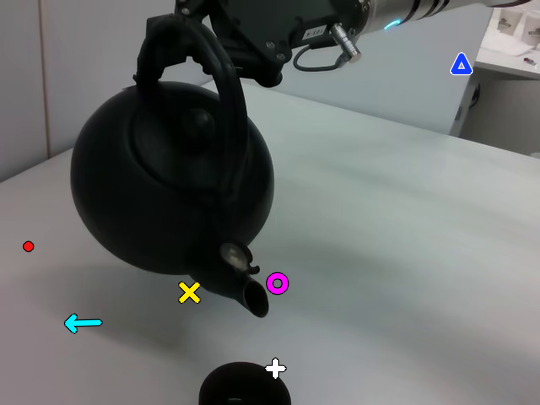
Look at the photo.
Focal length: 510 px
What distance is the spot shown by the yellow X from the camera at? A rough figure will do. 0.39 m.
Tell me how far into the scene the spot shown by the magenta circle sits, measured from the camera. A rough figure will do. 0.41 m.
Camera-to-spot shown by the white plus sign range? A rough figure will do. 0.34 m.
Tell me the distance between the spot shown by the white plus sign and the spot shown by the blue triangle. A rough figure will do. 0.58 m.
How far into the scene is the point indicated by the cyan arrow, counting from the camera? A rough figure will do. 0.35 m.
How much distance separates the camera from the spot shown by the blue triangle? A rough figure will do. 0.74 m.
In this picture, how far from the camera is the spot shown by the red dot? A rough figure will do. 0.41 m.
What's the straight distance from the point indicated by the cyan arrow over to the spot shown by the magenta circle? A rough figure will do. 0.16 m.
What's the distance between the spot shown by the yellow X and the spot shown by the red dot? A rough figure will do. 0.14 m.
